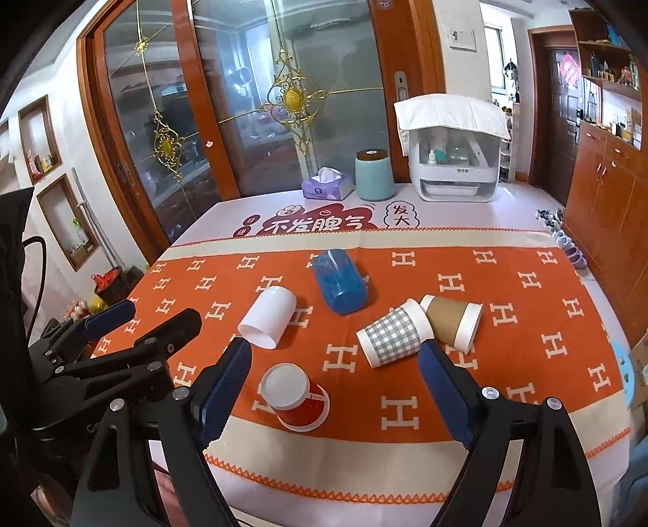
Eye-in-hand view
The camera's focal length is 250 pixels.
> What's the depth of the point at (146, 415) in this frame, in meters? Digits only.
0.060
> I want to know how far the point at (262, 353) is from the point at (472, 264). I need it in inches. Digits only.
16.8
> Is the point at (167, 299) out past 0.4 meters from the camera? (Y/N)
Y
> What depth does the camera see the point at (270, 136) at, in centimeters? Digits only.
78.7
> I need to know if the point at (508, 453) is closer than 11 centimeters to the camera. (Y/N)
N
